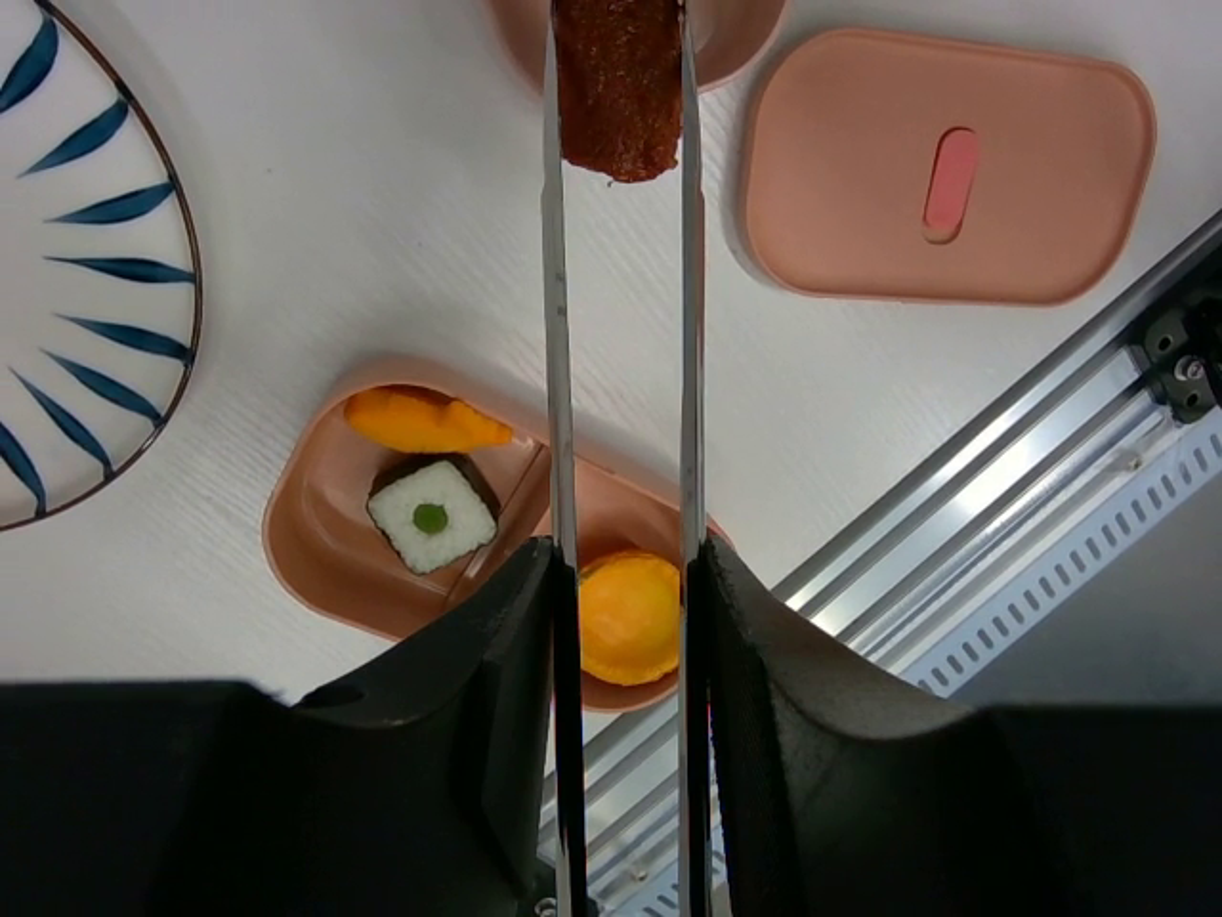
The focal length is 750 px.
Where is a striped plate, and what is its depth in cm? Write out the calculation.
Pixel: (100, 258)
Edges: (100, 56), (100, 488)
Size in pixels = 488 - 56 = 432 px
Physical size: about 14.8 cm
Distance = focal length * physical size / size in pixels = 750 * 14.8 / 432 = 25.7 cm
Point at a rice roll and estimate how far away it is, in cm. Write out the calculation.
Pixel: (430, 511)
Edges: (385, 537), (484, 487)
Size in pixels = sqrt((484 - 385)^2 + (537 - 487)^2) = 111 px
Physical size: about 4.4 cm
Distance = focal length * physical size / size in pixels = 750 * 4.4 / 111 = 29.7 cm
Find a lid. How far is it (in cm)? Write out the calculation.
Pixel: (923, 167)
Edges: (937, 298), (958, 43)
Size in pixels = sqrt((958 - 937)^2 + (298 - 43)^2) = 256 px
Physical size: about 10.1 cm
Distance = focal length * physical size / size in pixels = 750 * 10.1 / 256 = 29.6 cm
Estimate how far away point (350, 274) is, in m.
0.282
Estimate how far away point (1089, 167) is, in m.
0.325
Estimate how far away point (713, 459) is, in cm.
34.4
